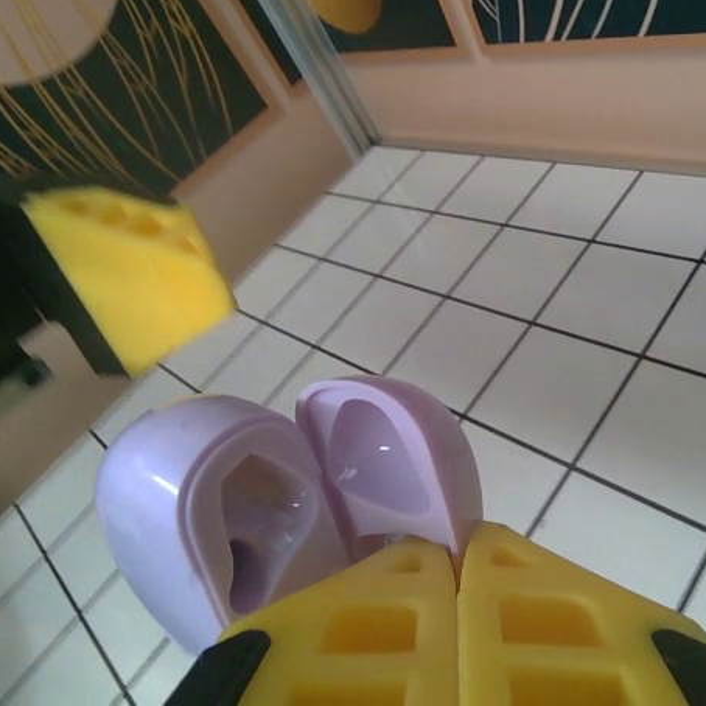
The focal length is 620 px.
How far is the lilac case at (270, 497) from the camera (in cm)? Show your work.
Real size ≈ 4.9 cm
Opposite edges: (111, 553), (461, 431)
Apparent size = sqrt((461 - 111)^2 + (553 - 431)^2) = 371 px
Distance = focal length * real size / apparent size = 620 * 4.9 / 371 = 8.2 cm
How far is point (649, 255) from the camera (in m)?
0.511
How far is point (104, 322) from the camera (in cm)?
16.1
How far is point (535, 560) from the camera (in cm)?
7.9
